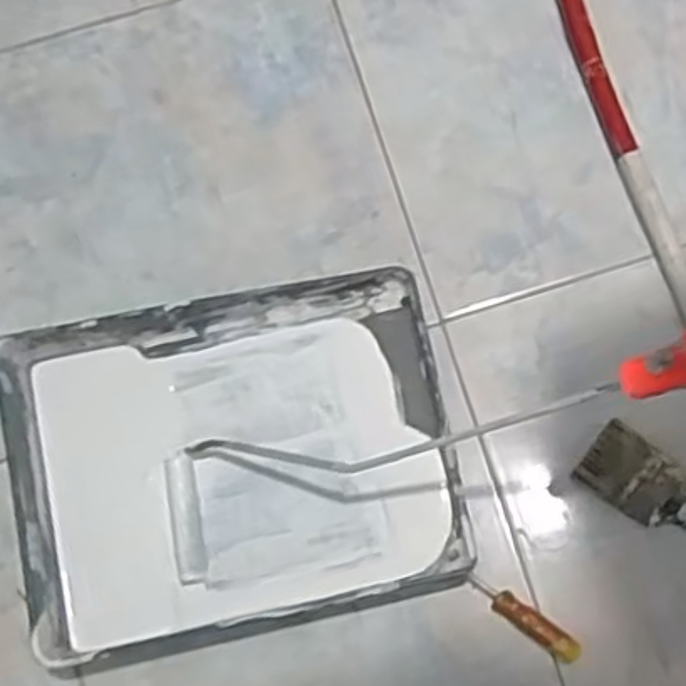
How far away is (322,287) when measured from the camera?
2.858 feet

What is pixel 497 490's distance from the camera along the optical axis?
84.5 cm

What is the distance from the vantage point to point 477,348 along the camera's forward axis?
0.885 meters

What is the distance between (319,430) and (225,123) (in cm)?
31.4

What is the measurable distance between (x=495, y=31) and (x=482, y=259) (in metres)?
0.229

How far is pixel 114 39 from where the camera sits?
101.2 cm

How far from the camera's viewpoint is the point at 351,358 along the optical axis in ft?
2.862

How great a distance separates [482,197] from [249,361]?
0.264 m

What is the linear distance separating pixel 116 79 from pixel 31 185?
13.0cm

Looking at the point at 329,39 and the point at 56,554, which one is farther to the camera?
the point at 329,39

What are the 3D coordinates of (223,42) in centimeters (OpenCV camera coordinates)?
(-10.9, -28.3, 99.1)

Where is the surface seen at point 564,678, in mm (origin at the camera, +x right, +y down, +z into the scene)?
(187, 285, 801)

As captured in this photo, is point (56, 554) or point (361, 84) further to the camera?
point (361, 84)

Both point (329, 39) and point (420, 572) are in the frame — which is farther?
point (329, 39)

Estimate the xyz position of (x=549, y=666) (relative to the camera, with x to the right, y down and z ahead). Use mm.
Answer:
(175, 276, 805)

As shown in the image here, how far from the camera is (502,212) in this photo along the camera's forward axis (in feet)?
3.012

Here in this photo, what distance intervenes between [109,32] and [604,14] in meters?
0.474

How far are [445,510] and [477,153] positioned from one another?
1.126ft

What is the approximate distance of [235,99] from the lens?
0.972 metres

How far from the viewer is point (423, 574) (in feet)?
2.631

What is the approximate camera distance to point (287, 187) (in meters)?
0.950
